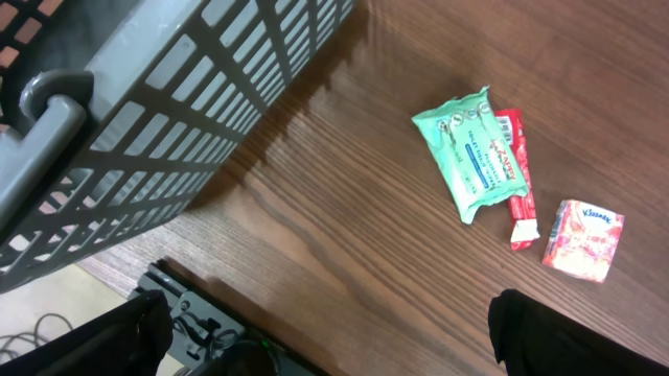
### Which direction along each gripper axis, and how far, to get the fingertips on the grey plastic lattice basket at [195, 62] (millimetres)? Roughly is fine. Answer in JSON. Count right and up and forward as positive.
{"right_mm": -65, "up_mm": 56, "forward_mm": 97}

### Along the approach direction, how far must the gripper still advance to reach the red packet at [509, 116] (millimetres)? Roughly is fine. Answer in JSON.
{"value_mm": 296}

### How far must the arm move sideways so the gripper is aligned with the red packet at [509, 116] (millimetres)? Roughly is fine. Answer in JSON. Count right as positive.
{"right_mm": 190}

